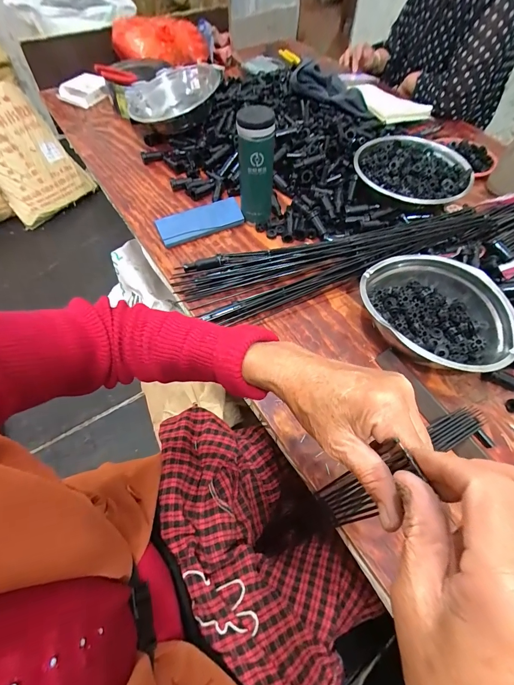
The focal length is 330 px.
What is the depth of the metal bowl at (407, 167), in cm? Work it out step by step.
Opposite edges: (355, 152), (470, 189)
Real size ≈ 23.9 cm
Size in the image = √((470 − 355)² + (189 − 152)²) = 121 px
Depth = focal length × real size / size in the image = 330 × 23.9 / 121 = 65.2 cm
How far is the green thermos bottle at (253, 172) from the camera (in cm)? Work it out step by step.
Opposite edges: (256, 105), (256, 225)
Real size ≈ 20.8 cm
Size in the image = 225 − 105 = 120 px
Depth = focal length × real size / size in the image = 330 × 20.8 / 120 = 57.2 cm
